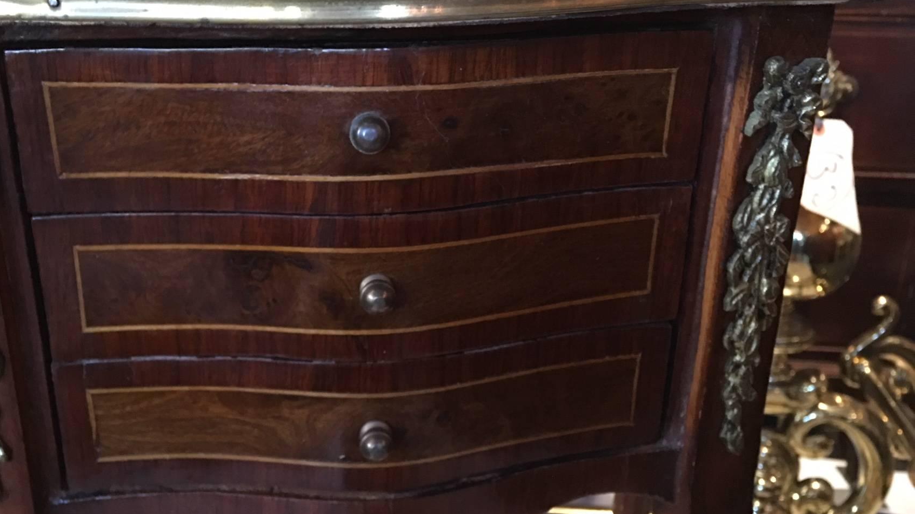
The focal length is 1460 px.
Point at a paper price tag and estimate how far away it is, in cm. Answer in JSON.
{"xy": [831, 174], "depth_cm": 67.0}
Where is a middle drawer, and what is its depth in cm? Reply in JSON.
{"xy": [360, 278], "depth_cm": 48.3}
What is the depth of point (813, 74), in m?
0.478
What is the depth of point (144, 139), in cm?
46.7
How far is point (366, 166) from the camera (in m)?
0.468
